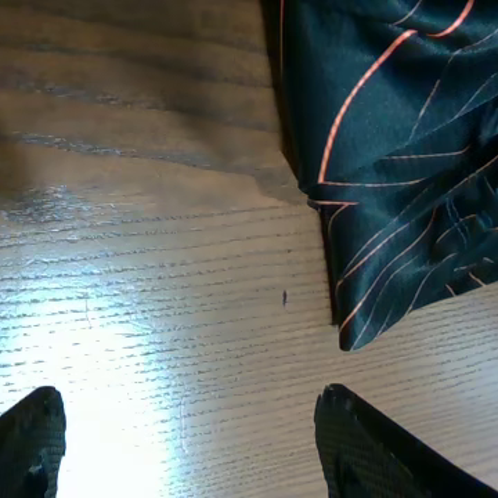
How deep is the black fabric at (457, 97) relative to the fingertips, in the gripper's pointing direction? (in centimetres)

9.0 cm

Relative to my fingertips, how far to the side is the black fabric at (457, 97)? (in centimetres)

Right by 9.2 cm

